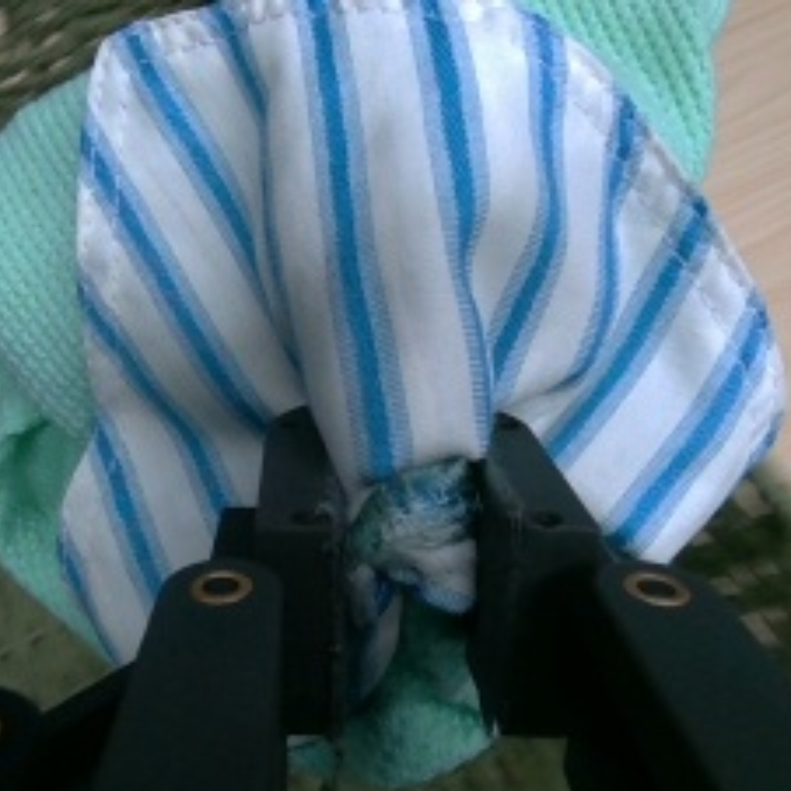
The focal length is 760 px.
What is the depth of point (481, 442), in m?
0.090
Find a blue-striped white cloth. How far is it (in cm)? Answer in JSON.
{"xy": [404, 243], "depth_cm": 8.7}
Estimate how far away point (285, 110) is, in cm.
9.0
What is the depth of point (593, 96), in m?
0.096
